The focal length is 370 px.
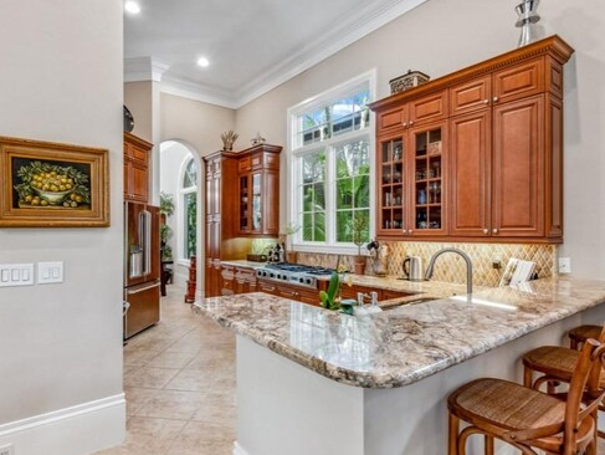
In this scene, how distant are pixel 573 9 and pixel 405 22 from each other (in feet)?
5.11

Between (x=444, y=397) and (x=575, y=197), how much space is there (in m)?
2.22

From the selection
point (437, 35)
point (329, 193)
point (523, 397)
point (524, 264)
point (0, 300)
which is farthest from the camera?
point (329, 193)

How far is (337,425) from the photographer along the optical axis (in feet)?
4.19

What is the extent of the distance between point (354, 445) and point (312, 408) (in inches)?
8.1

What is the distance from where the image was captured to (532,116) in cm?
280

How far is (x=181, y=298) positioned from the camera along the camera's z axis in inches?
290

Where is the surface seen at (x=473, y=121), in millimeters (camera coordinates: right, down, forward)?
(1392, -869, 3120)

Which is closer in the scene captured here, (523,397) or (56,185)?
(523,397)

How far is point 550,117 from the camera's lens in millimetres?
2793

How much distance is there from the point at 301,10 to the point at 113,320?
12.9 feet

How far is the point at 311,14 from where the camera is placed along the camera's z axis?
4.43 meters

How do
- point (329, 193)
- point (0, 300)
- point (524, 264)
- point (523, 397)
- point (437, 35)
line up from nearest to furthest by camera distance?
1. point (523, 397)
2. point (0, 300)
3. point (524, 264)
4. point (437, 35)
5. point (329, 193)

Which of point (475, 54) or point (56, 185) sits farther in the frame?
point (475, 54)

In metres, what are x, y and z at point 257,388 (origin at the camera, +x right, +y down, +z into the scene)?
(-0.21, 0.72, 1.64)

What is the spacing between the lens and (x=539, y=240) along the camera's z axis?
2.77 meters

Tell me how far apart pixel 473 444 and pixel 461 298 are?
70 cm

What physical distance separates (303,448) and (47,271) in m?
1.73

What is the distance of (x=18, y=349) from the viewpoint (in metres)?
1.97

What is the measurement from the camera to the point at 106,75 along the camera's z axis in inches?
89.1

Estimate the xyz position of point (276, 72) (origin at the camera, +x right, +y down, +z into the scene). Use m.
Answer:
(-0.43, -2.43, 5.80)

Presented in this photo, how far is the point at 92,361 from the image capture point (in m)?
2.21

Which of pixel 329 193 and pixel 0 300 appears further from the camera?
pixel 329 193
